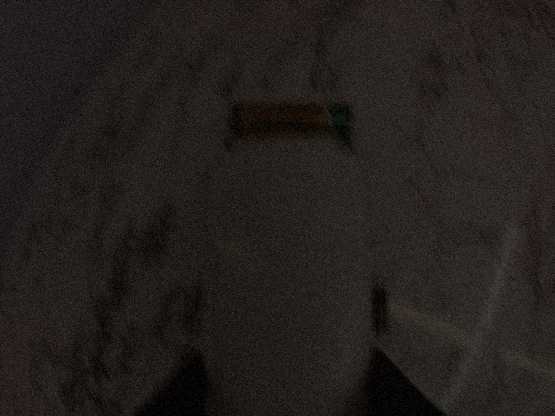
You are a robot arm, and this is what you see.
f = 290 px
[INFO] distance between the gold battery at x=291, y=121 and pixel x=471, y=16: 12.6 inches.
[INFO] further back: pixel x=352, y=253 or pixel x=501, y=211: Pixel x=501, y=211.
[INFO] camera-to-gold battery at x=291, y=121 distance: 4.1 inches.
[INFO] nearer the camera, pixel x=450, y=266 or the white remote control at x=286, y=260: The white remote control at x=286, y=260.
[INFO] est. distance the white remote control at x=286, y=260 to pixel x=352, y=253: 0.8 inches.
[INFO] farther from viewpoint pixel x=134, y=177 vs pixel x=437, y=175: Pixel x=134, y=177.
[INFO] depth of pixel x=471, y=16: 9.4 inches.
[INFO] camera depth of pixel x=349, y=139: 4.1 inches.
